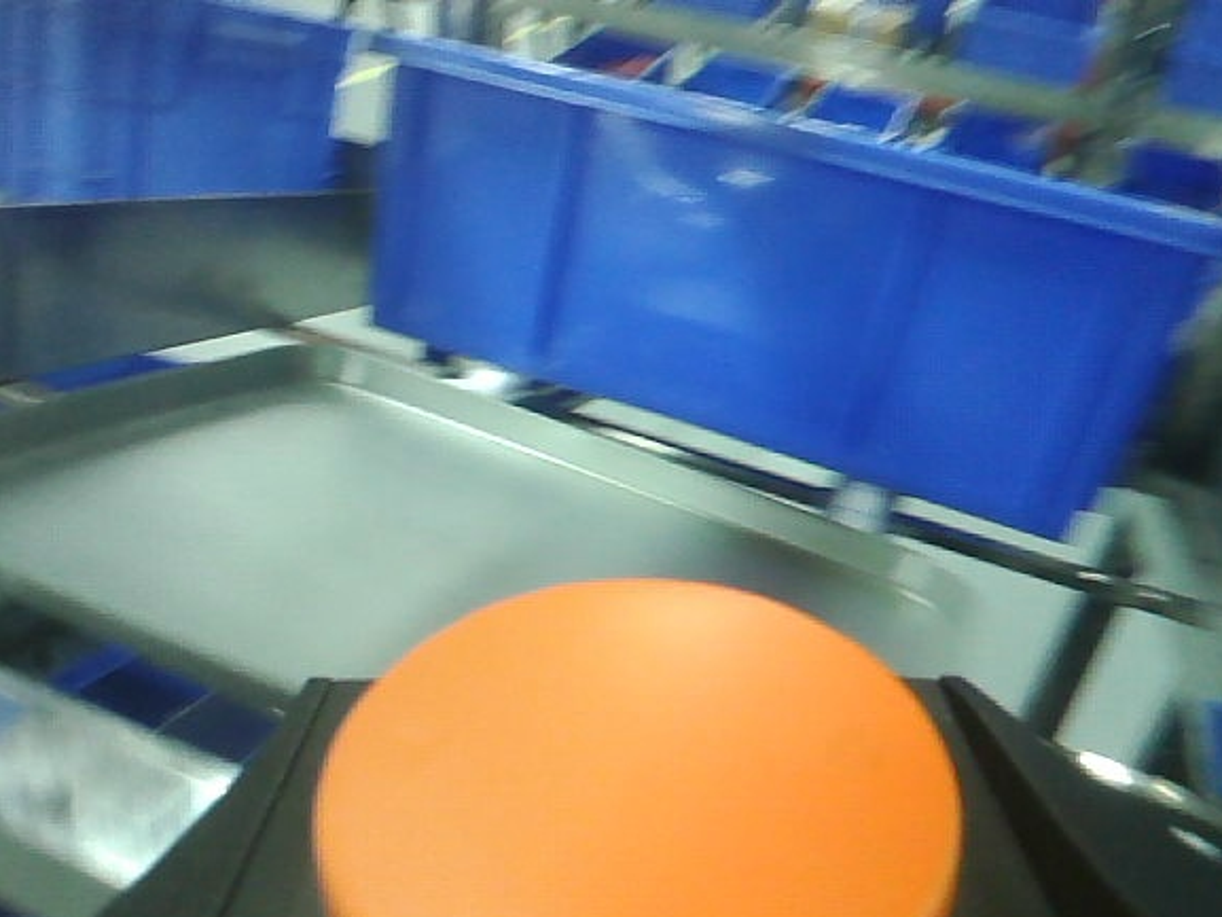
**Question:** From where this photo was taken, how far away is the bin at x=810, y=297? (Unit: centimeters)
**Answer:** That's 56.0 centimeters.

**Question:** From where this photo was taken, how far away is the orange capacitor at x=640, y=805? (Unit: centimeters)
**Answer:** That's 7.3 centimeters.

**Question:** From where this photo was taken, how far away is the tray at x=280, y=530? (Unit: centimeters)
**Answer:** That's 37.7 centimeters.

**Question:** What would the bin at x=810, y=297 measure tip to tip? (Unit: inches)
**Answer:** It measures roughly 17.4 inches.

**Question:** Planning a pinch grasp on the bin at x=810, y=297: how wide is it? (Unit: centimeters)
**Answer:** Best guess: 16.9 centimeters.

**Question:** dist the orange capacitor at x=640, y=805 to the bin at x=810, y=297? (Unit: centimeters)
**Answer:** 50.9 centimeters

